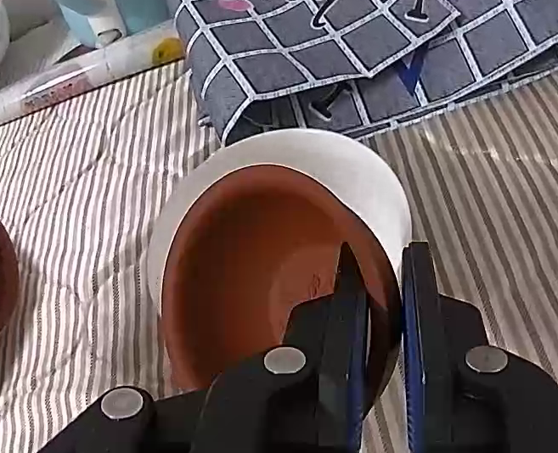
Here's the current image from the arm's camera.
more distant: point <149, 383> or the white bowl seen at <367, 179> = point <149, 383>
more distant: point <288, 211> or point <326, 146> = point <326, 146>
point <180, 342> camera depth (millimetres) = 127
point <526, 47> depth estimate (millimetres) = 280
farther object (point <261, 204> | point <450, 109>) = point <450, 109>
